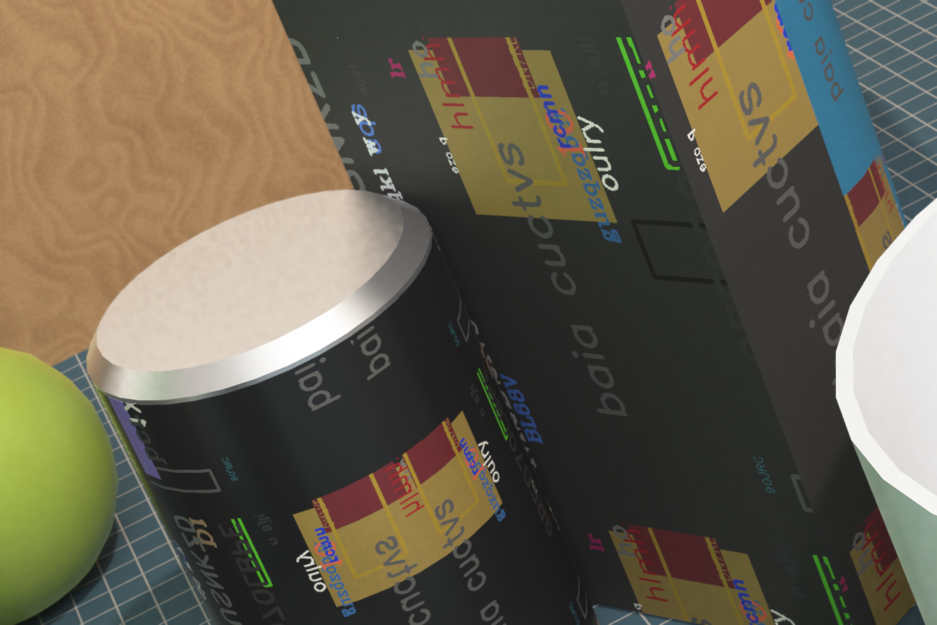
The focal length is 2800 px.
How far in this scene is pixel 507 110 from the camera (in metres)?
0.536

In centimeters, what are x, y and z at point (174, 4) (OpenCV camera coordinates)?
(-12.1, -12.7, 115.7)

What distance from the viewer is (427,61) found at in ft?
1.784

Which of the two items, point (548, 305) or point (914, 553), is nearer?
point (914, 553)

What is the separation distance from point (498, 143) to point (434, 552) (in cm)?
8.1

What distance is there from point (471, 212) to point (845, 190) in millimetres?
111

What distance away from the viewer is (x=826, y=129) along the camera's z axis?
0.628 m

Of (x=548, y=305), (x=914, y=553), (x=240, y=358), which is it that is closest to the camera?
(x=914, y=553)

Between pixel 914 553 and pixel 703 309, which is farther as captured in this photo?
pixel 703 309

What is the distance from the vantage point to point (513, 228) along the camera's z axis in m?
0.557

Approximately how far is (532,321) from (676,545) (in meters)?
0.057

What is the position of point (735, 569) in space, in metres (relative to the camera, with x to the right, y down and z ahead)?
(0.055, 0.053, 0.574)

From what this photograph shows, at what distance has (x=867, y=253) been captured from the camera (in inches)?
25.25

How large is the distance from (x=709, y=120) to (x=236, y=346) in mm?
99

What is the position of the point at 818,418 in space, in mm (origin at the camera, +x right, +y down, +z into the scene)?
(68, 21, 545)

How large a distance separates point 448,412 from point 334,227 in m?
0.046

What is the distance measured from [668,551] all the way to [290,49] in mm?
626

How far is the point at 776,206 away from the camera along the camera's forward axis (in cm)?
53.2

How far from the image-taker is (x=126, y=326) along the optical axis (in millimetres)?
558

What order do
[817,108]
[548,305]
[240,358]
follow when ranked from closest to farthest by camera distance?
[240,358] < [548,305] < [817,108]

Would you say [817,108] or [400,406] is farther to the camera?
[817,108]

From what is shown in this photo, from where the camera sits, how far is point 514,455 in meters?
0.568

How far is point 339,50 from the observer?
56.0 centimetres
